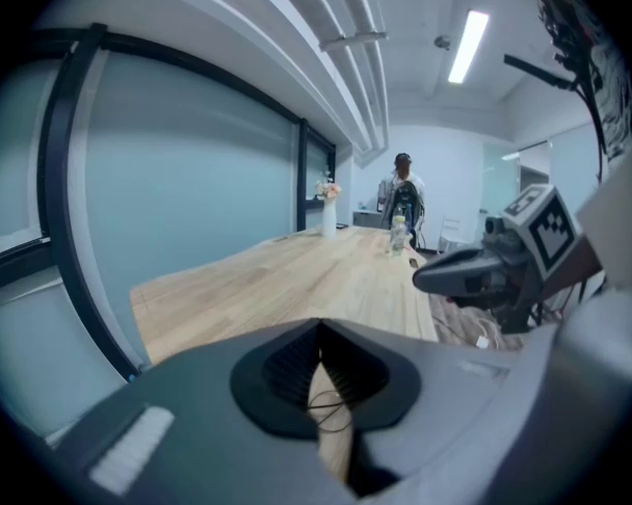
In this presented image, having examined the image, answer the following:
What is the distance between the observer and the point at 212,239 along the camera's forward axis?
898mm

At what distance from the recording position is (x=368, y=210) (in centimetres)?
329.1

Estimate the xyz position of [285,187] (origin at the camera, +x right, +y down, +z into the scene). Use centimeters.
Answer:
(-30.4, -64.2, 146.1)

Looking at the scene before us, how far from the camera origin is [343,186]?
2.403m

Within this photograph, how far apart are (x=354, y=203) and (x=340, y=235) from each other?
2277 mm

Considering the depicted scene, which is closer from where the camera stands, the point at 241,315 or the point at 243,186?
the point at 241,315

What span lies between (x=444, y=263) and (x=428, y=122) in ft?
13.260

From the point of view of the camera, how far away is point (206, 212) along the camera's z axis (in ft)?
2.699

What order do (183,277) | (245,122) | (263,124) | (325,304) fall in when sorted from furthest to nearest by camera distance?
1. (263,124)
2. (245,122)
3. (183,277)
4. (325,304)

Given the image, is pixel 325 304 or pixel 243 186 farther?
pixel 243 186

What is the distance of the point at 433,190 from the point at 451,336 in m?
2.818

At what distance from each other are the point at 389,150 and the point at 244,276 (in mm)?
3671

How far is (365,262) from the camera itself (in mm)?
603

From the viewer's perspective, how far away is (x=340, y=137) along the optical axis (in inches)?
74.04

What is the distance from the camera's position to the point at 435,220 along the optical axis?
276.9 centimetres

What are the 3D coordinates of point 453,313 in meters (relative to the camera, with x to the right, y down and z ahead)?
(1.473, 0.669, 1.312)

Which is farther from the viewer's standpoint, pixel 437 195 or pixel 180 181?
pixel 437 195

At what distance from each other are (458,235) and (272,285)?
3.846 metres

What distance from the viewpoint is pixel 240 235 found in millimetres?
1098

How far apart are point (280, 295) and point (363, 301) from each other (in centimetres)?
20.5

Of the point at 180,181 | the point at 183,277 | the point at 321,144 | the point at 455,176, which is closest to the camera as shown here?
the point at 183,277

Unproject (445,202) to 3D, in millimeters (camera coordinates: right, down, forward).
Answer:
(2645, -1009, 2576)

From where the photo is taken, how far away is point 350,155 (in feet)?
7.276
